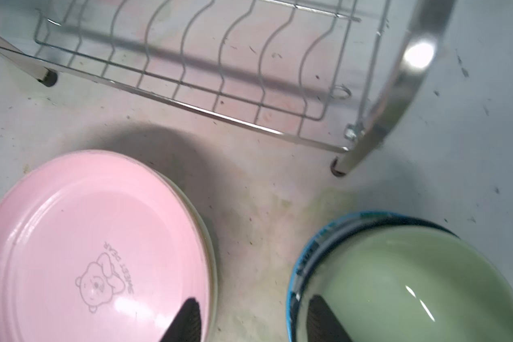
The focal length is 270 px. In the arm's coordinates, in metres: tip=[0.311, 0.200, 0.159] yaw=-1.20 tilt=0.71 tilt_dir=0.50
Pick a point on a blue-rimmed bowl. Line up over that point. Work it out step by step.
Blue-rimmed bowl: at (296, 280)
Going straight down, the gripper lands at: (266, 260)
Error right in the picture: about 0.022 m
Error up in the picture: about -0.004 m
Picture right, in the arm's axes = (cos(yaw), sin(yaw)) = (cos(-1.20), sin(-1.20)) = (0.362, -0.932)
Picture up, in the arm's axes = (-sin(yaw), cos(yaw)) = (0.932, 0.362)
Move = error right * picture right + error up * picture up = 0.022 * (0.362, -0.932) + (-0.004) * (0.932, 0.362) = (0.004, -0.022) m
Target = tip + move = (0.311, 0.200) + (0.004, -0.022) = (0.315, 0.178) m
Length of the move = sqrt(0.004^2 + (-0.022)^2) = 0.022 m
Lined up before moving (within 0.02 m)? 0.022 >= 0.02, so no
